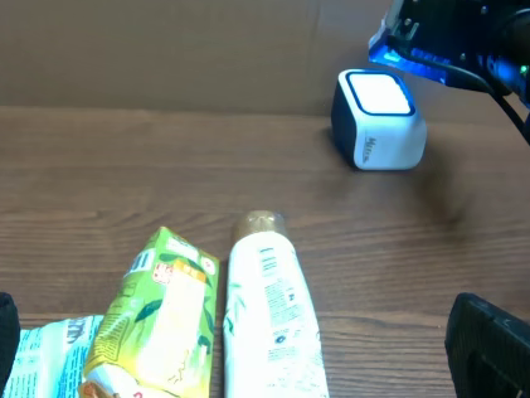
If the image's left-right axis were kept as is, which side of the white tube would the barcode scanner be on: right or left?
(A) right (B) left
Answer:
(A)
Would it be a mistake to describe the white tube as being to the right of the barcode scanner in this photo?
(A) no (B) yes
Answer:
(B)
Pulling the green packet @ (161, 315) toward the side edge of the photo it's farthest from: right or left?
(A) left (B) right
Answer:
(B)
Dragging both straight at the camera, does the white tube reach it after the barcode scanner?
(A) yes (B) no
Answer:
(B)
